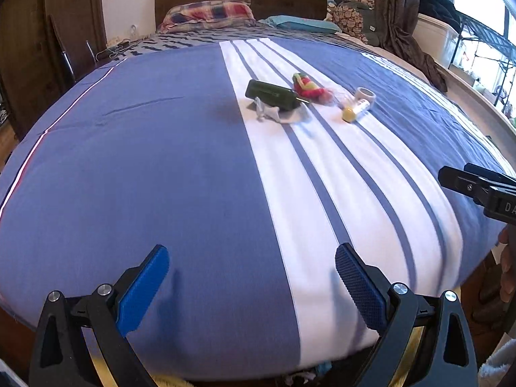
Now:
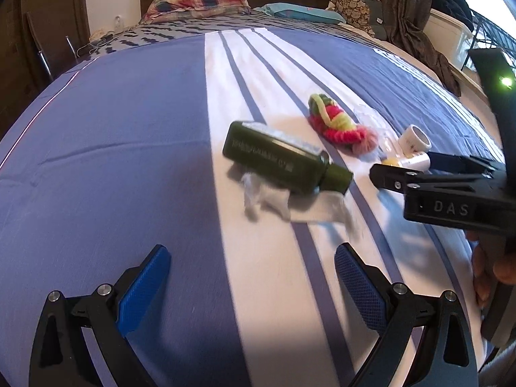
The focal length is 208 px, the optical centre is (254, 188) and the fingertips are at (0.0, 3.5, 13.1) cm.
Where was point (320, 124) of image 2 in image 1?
[299, 89]
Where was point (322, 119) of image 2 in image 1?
[300, 86]
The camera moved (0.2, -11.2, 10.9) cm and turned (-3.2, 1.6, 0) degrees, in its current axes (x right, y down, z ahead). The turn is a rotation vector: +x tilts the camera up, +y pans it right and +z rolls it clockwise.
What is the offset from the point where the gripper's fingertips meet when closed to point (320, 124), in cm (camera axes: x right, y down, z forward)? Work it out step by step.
In image 1: (299, 89)
Lens distortion: too large to triangulate
Depth ≈ 17.7 cm
Right of the camera ≈ 6.1 cm
Down from the camera ≈ -5.8 cm
Offset = (right, down, depth) − fingertips = (6.1, -5.8, 17.7) − (0.0, 3.5, 13.1) = (6.1, -9.3, 4.6) cm
Is that point where the fingertips would close? no
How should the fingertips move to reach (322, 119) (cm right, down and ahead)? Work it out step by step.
In image 1: (300, 86)
Lens distortion: too large to triangulate
Depth ≈ 17.4 cm
Right of the camera ≈ 6.1 cm
Down from the camera ≈ -6.2 cm
Offset = (right, down, depth) − fingertips = (6.1, -6.2, 17.4) − (0.0, 3.5, 13.1) = (6.1, -9.7, 4.3) cm
Is that point where the fingertips would close? no
